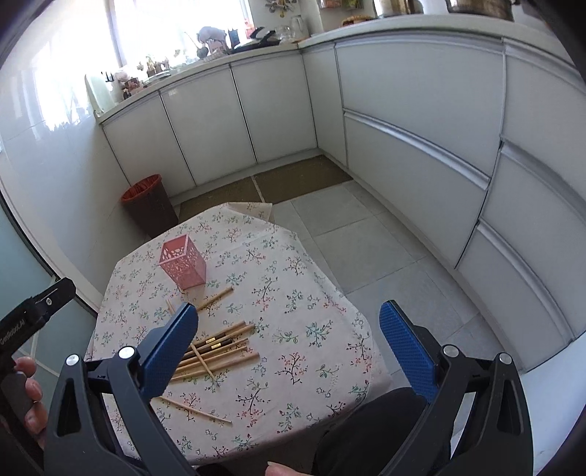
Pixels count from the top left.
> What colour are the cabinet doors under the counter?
The cabinet doors are white.
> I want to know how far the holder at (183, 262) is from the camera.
436 millimetres
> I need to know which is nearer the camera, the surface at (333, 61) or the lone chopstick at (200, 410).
the lone chopstick at (200, 410)
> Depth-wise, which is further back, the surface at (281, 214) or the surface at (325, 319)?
the surface at (281, 214)
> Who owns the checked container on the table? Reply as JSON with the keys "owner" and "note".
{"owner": null, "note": "The photo can't show who owns the container."}
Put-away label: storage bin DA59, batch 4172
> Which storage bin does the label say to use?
Storage bin DA59
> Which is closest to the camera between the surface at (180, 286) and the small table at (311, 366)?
the small table at (311, 366)
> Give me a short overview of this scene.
A table with a floral cover stands in a kitchen, with thin wooden sticks scattered on it and a small checked container near the far end. Cabinets and a countertop run along the back and right side, and a dark reddish bin stands on the floor. Dark gripper jaws reach in from the bottom of the view.
